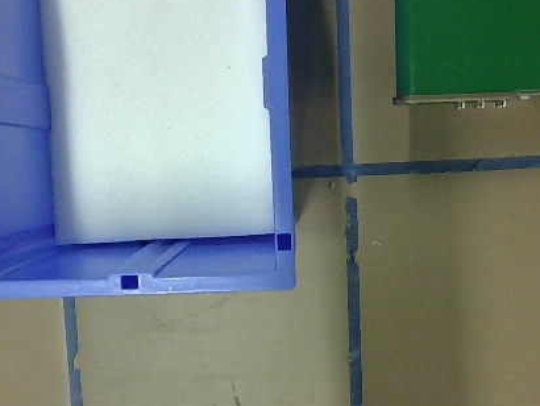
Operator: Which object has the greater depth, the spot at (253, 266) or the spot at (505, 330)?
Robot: The spot at (505, 330) is farther.
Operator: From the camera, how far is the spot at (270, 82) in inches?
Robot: That's 14.2 inches.
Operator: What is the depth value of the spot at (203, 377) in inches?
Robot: Somewhere near 20.5 inches.
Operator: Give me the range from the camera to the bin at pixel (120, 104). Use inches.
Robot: About 18.5 inches from the camera.
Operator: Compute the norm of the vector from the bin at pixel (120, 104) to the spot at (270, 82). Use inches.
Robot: roughly 6.3 inches
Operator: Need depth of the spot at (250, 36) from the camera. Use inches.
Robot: It's about 18.2 inches away.
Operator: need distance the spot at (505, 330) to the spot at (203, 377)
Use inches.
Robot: About 10.2 inches, straight-line.
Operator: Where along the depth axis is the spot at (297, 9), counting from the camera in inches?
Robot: Somewhere near 19.2 inches.
